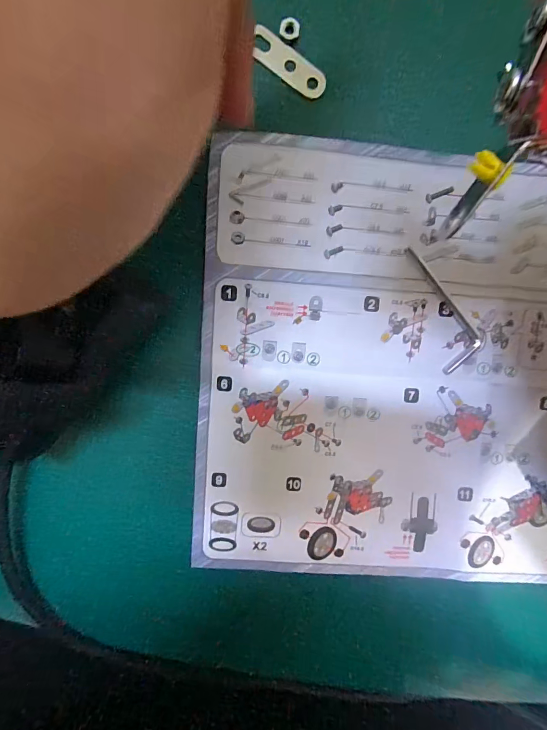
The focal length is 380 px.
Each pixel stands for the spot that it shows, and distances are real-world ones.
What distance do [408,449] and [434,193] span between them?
101 millimetres

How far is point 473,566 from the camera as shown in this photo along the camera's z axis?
161 mm

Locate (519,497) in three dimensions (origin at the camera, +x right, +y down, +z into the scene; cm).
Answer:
(10.4, 5.6, 16.0)

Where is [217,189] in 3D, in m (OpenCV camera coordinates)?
(-0.020, -0.063, 0.137)

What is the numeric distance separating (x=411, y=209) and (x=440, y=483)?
0.111 m

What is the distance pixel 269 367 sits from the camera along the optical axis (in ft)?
0.497

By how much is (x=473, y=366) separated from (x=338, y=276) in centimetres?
6.6

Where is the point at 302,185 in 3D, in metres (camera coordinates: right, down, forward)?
(0.011, -0.066, 0.139)

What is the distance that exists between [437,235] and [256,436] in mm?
107

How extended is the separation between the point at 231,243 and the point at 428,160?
79mm

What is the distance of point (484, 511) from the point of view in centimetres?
16.0

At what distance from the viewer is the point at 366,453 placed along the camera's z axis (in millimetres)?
157

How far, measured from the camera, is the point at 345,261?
148 mm

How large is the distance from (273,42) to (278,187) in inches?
2.04

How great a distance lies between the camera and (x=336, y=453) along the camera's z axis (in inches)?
6.13

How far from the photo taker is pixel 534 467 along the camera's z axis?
0.160 m

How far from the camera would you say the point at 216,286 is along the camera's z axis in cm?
14.4

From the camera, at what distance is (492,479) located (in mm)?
159
